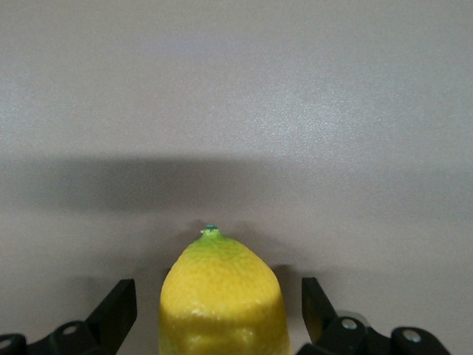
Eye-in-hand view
The distance between the lens and the lemon is 11.7 cm.
With respect to the gripper tips, the lateral displacement of the lemon is 0.4 cm to the right.
